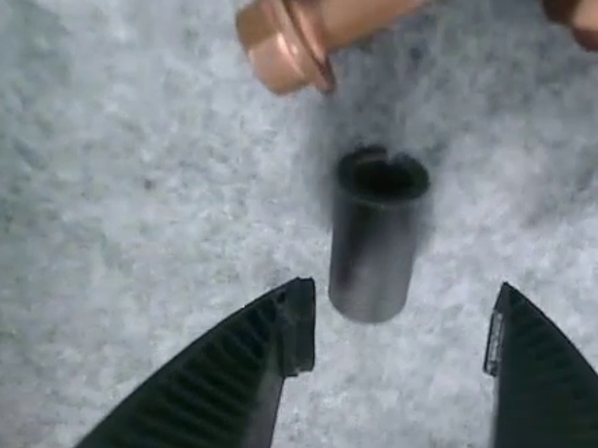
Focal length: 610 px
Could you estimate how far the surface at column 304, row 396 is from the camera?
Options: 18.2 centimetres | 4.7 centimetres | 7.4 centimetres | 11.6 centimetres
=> 18.2 centimetres
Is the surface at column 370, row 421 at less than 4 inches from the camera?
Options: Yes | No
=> No
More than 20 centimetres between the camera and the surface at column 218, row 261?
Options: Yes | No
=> No
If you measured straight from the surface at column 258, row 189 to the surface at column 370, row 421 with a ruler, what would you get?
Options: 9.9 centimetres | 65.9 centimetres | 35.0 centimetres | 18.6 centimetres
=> 9.9 centimetres
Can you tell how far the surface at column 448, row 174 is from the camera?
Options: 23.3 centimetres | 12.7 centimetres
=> 12.7 centimetres
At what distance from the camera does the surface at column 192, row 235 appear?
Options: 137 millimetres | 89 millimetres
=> 137 millimetres
